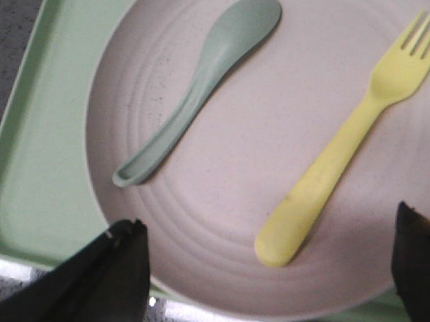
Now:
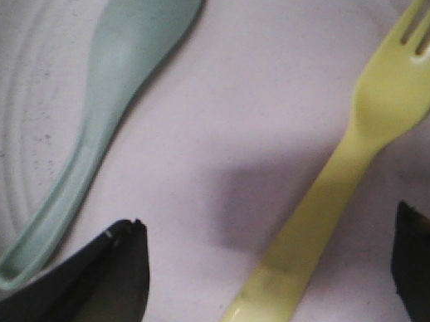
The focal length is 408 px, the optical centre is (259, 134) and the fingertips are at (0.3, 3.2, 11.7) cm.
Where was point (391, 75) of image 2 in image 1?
[394, 65]
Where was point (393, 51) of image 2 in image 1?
[396, 53]
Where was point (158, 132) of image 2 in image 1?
[239, 97]
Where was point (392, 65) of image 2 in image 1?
[394, 61]
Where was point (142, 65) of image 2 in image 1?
[235, 53]
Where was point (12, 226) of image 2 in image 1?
[126, 152]
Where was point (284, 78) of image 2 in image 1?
[325, 67]
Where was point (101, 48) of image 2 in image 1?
[211, 42]
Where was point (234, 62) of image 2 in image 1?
[294, 57]
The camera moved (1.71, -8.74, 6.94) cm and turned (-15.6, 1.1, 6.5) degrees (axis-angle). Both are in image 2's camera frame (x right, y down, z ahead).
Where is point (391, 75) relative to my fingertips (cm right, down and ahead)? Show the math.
In image 1: (394, 65)
Lens distortion: small
Corrected for the turn = (394, 65) rotated by (15.6, -1.1, -6.5) degrees = (382, -73)
Shift in y = -73 - 75 = -148 px
Pixels from centre = -73 - 134 = -207 px
Depth = (focal length · move down - pixels from centre · move ahead) / shift = (408 · (-8.74) - (-207) · 6.94) / (-148) = (-3565.92 - (-1436.58)) / (-148) = -2129.34 / (-148) = 14.4 cm
Right of the camera = (x - centre x) · depth / focal length = (391 - 259) · 14.4 / 408 = 4.7 cm
Down from the camera = (y - centre y) · depth / focal length = (75 - 134) · 14.4 / 408 = -2.1 cm
From the fingertips = (right, down, depth) - fingertips = (4.7, -2.1, 14.4) - (0.3, 3.2, 11.7) = (4.4, -5.3, 2.7) cm
Between the fingers? no
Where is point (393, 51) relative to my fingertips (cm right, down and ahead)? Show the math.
In image 1: (396, 53)
Lens distortion: small
Corrected for the turn = (396, 53) rotated by (15.6, -1.1, -6.5) degrees = (383, -88)
Shift in y = -88 - 51 = -139 px
Pixels from centre = -88 - 134 = -222 px
Depth = (focal length · move down - pixels from centre · move ahead) / shift = (408 · (-8.74) - (-222) · 6.94) / (-139) = (-3565.92 - (-1540.68)) / (-139) = -2025.24 / (-139) = 14.6 cm
Right of the camera = (x - centre x) · depth / focal length = (393 - 259) · 14.6 / 408 = 4.8 cm
Down from the camera = (y - centre y) · depth / focal length = (51 - 134) · 14.6 / 408 = -3.0 cm
From the fingertips = (right, down, depth) - fingertips = (4.8, -3.0, 14.6) - (0.3, 3.2, 11.7) = (4.5, -6.2, 2.9) cm
Between the fingers? no
